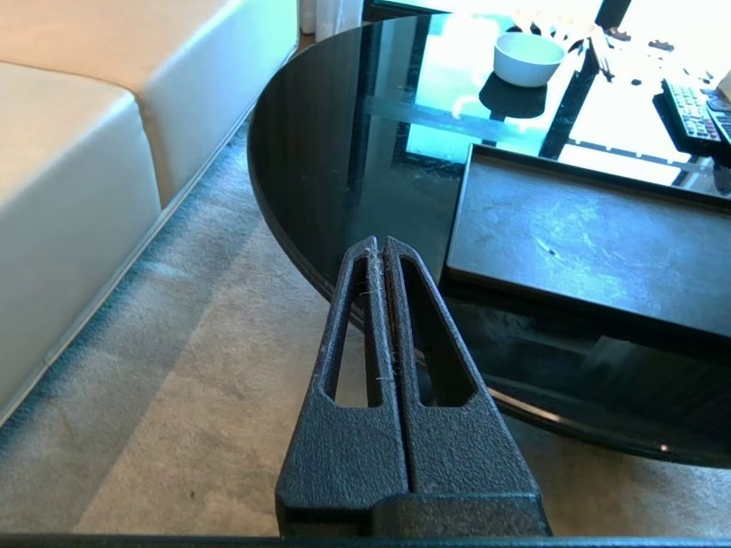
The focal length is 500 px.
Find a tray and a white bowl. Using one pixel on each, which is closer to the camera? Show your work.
Tray: pixel (643, 256), depth ≈ 54.6 cm
White bowl: pixel (528, 54), depth ≈ 86.8 cm
Comparison: 54.6 < 86.8
Closer to the camera: tray
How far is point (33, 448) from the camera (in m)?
0.802
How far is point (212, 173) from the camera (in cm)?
135.7
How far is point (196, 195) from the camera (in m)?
1.287
